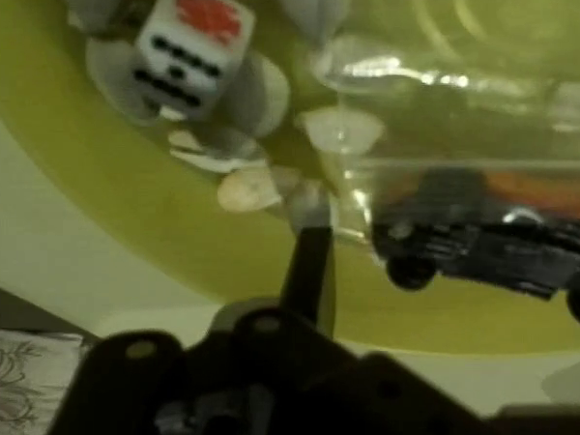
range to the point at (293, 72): 13cm
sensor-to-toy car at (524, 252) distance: 14cm
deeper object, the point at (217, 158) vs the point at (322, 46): the point at (217, 158)
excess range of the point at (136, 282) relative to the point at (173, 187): 4cm
